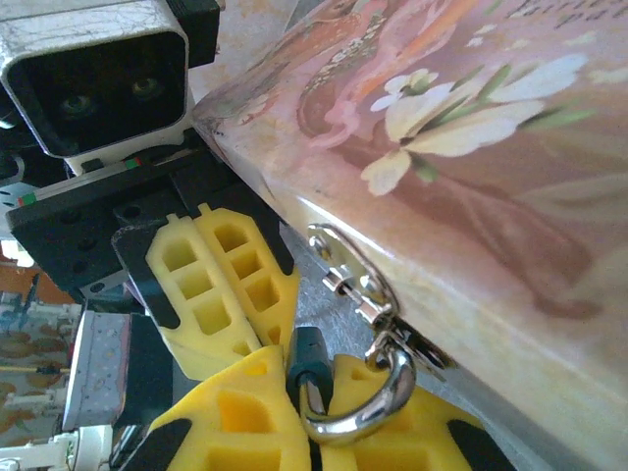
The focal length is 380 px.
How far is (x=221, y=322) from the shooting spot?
0.125m

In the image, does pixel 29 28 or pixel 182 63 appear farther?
pixel 182 63

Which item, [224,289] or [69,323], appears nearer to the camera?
[224,289]

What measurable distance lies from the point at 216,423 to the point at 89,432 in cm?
110.3

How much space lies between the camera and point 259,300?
0.133m

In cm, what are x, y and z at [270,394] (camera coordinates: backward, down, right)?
(-7.1, 3.0, -0.9)

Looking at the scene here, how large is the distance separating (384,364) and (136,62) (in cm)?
9.2

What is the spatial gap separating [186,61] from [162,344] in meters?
0.702

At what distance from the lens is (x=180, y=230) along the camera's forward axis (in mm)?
129

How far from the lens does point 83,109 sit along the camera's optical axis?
9.8 cm

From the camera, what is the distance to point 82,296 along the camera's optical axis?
15.8 centimetres

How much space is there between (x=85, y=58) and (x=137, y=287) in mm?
65

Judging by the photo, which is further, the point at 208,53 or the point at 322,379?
the point at 208,53

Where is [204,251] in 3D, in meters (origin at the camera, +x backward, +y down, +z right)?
(-0.128, 0.006, -0.038)

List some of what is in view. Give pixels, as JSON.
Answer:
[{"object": "pink floral tin box", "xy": [472, 146]}]

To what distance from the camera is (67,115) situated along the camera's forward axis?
0.319 ft

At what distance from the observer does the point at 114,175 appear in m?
0.135

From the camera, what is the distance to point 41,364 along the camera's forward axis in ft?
9.265
